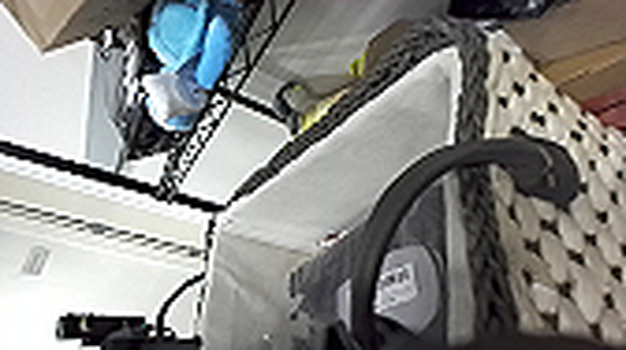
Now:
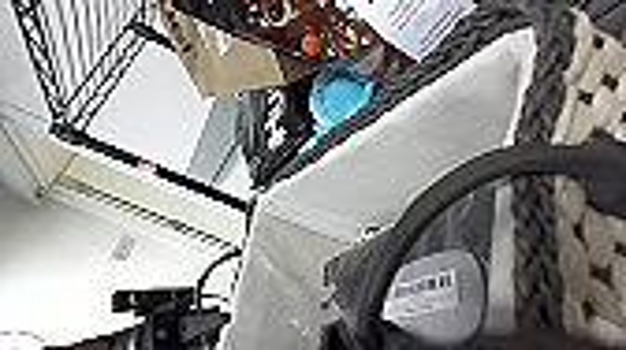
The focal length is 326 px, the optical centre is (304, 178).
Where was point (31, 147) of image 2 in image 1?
out of view
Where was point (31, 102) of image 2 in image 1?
out of view
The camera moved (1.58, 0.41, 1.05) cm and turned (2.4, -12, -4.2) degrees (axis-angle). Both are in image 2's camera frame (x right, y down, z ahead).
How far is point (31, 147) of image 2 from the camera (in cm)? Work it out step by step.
Match in image 1: out of view, so can't triangulate
Depth ≈ 134.6 cm
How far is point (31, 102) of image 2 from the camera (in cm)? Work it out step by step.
Match in image 1: out of view, so can't triangulate
Depth ≈ 125.6 cm
